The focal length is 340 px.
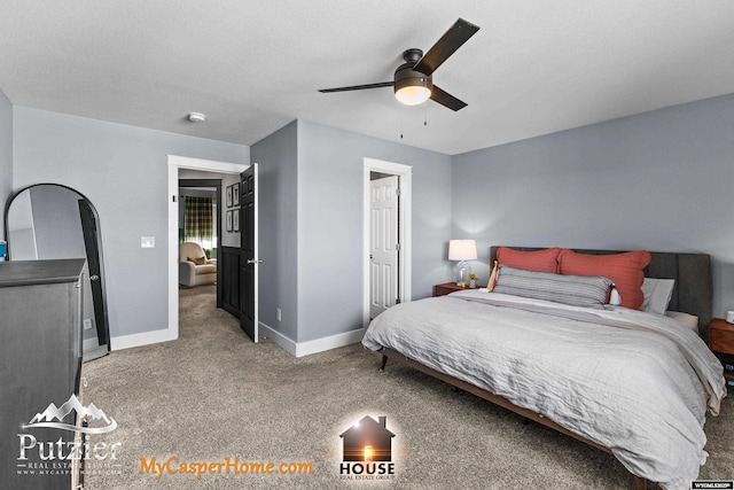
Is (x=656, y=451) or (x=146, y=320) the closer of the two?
(x=656, y=451)

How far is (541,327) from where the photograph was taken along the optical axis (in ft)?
7.60

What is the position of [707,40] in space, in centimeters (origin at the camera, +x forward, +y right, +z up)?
(206, 207, 124)

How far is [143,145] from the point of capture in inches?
149

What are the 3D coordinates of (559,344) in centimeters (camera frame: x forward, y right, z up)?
(201, 114, -59)

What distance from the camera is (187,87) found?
274 cm

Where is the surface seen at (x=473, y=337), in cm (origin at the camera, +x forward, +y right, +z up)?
(231, 73, -64)

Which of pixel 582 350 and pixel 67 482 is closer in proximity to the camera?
pixel 67 482

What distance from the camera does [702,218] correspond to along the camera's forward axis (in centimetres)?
298

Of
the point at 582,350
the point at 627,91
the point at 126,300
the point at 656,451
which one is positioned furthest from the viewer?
the point at 126,300

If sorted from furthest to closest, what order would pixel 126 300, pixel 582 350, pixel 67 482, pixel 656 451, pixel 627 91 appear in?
pixel 126 300 → pixel 627 91 → pixel 582 350 → pixel 656 451 → pixel 67 482

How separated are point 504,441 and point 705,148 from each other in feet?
10.1

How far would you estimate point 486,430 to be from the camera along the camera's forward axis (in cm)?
217

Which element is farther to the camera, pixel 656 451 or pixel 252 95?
pixel 252 95

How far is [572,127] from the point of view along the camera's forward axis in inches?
147

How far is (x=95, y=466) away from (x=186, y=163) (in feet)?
10.4

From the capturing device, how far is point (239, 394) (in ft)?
8.73

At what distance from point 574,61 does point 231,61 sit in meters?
2.35

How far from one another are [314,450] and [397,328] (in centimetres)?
113

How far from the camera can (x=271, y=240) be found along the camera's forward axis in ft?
13.2

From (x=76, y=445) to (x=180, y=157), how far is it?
3.56 meters

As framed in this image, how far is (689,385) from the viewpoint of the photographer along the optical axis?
1.86 meters

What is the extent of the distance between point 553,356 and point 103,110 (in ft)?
14.0
